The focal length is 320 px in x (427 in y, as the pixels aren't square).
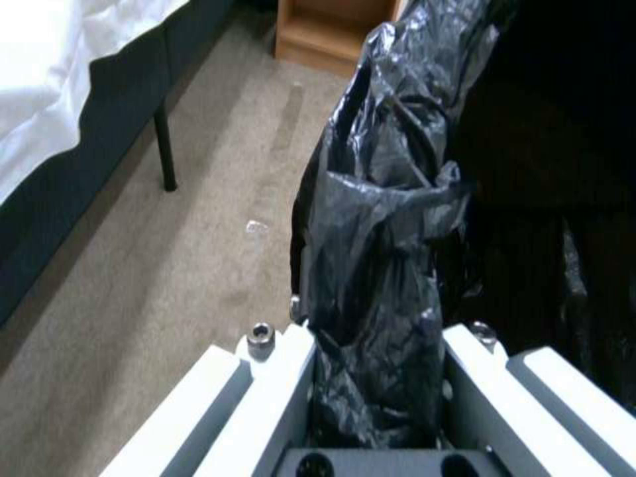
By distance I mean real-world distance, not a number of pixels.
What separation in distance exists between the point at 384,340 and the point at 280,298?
562mm

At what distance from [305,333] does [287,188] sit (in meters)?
0.730

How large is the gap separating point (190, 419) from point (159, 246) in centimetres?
64.8

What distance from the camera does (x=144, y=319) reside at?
560 mm

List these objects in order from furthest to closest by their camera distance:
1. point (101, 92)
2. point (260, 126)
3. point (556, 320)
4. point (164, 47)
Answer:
1. point (260, 126)
2. point (164, 47)
3. point (101, 92)
4. point (556, 320)

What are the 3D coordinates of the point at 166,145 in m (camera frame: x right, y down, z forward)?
(-0.314, -0.144, 0.682)

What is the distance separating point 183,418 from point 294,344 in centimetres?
3.0

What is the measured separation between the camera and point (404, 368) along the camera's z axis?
0.079 meters

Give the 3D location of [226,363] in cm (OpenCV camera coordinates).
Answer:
(-2.3, 2.4, 8.4)

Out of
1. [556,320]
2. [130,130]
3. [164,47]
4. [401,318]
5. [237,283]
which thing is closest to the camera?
[401,318]

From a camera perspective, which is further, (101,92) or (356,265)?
(101,92)

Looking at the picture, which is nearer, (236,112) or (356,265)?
(356,265)

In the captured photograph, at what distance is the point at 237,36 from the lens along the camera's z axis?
1231 mm

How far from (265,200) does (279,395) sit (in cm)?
71.5

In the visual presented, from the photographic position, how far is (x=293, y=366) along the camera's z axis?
80mm

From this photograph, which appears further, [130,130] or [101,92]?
[130,130]

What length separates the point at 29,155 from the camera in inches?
9.81

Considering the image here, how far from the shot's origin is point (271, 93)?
3.432 ft

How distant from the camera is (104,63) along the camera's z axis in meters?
0.400

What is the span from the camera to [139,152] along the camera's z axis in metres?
0.790

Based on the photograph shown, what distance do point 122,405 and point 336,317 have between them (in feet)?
1.715

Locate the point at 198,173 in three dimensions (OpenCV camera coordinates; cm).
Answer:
(-28.5, -11.5, 78.7)

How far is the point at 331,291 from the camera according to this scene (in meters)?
0.086
